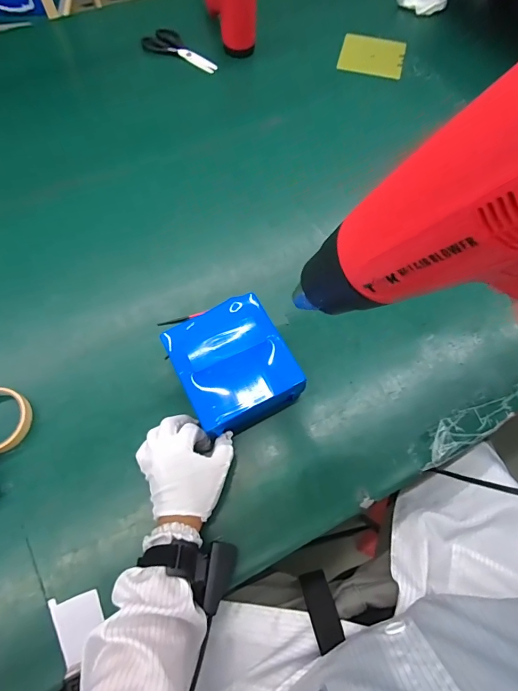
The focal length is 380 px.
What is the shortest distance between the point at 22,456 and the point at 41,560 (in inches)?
5.06

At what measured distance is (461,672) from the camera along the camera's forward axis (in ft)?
0.870

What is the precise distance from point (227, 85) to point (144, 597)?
89.0 centimetres

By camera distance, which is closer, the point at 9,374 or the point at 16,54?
the point at 9,374

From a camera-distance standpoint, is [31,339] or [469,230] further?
[31,339]

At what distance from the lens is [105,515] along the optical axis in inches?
18.12

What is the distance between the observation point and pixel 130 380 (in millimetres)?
538

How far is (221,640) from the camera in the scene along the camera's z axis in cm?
42.6

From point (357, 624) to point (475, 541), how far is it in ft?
0.615

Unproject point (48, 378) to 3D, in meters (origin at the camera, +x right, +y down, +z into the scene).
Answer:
(-0.301, 0.048, 0.539)

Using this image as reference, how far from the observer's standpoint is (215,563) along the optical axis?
1.361 ft

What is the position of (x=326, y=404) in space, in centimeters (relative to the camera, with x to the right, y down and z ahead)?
(9.4, 8.2, 52.7)

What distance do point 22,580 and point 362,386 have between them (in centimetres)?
48.2

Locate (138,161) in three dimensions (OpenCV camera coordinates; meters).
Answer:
(-0.233, -0.356, 0.729)

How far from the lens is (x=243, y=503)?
475 mm

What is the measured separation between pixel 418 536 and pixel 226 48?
38.51 inches

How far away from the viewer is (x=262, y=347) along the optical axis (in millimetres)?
477

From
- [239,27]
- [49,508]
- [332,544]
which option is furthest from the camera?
[332,544]

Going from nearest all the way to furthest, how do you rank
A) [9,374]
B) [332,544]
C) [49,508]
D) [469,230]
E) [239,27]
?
[469,230] → [49,508] → [9,374] → [239,27] → [332,544]

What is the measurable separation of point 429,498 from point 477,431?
0.383 feet

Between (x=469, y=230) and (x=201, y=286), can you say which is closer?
(x=469, y=230)

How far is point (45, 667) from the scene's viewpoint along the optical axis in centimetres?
40.9

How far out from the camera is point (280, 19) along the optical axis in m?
0.860
